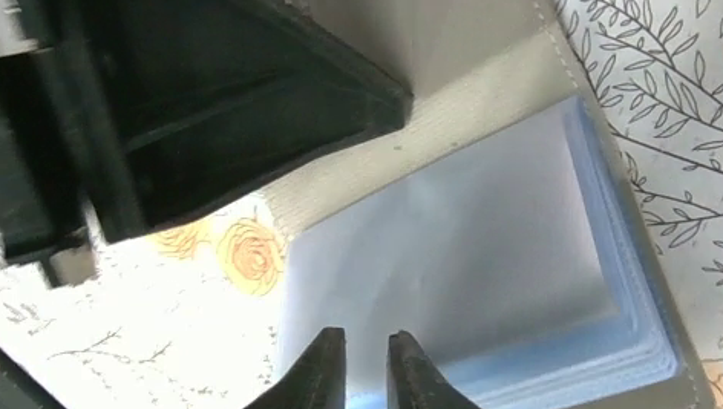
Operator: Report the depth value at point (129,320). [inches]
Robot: 10.3 inches
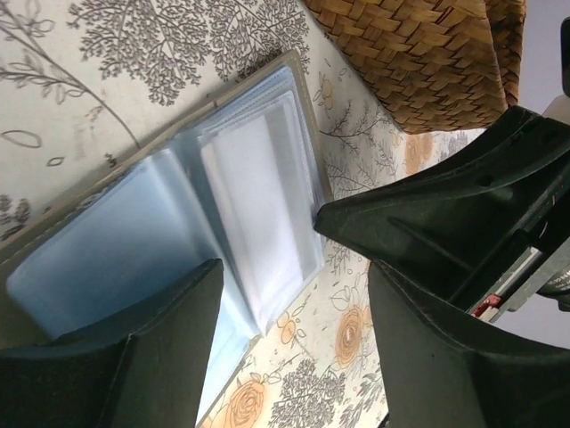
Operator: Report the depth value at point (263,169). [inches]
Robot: 6.2 inches
